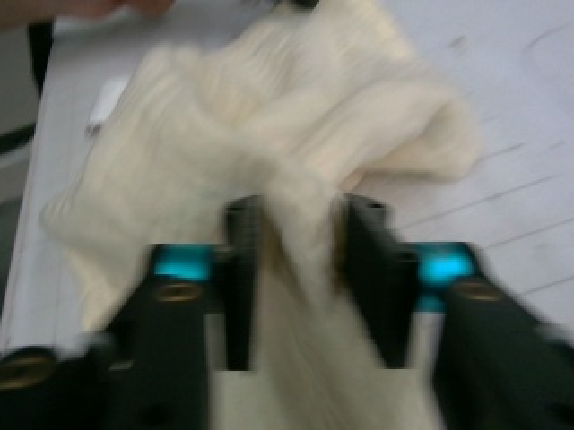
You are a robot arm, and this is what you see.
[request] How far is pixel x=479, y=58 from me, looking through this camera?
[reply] 207 millimeters.
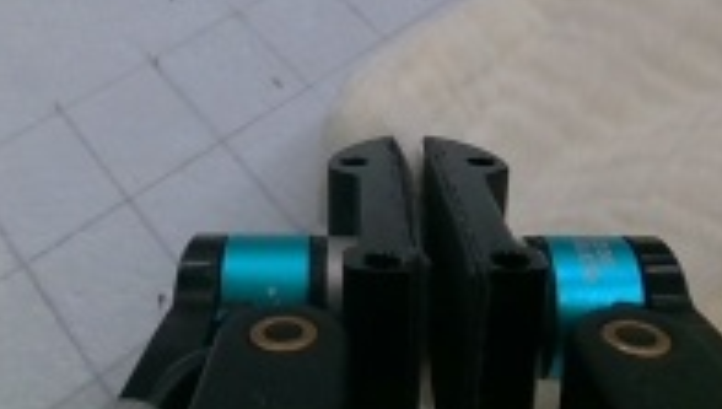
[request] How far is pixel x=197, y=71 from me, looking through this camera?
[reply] 151 millimeters.
